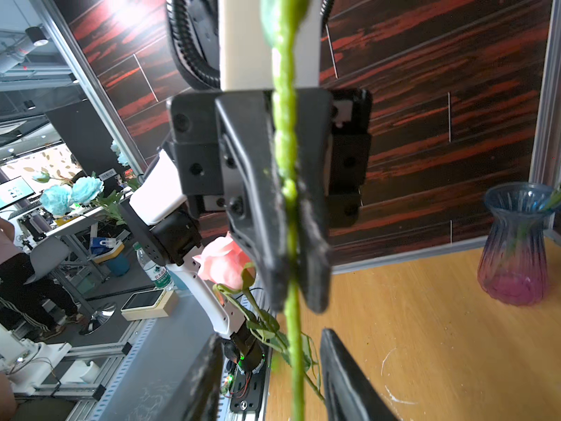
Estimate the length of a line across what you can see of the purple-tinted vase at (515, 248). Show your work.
Real size ≈ 23.4 cm
Opposite edges: (509, 303), (523, 182)
Apparent size = √((523 - 509)² + (303 - 182)²) = 122 px
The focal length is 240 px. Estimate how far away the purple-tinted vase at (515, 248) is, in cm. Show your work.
Depth = focal length · real size / apparent size = 240 · 23.4 / 122 = 46.0 cm
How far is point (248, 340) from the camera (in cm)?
52.0
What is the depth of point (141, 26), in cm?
59.2
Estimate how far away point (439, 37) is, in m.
0.49
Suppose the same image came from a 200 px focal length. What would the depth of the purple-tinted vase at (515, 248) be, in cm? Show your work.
Depth = focal length · real size / apparent size = 200 · 23.4 / 122 = 38.4 cm
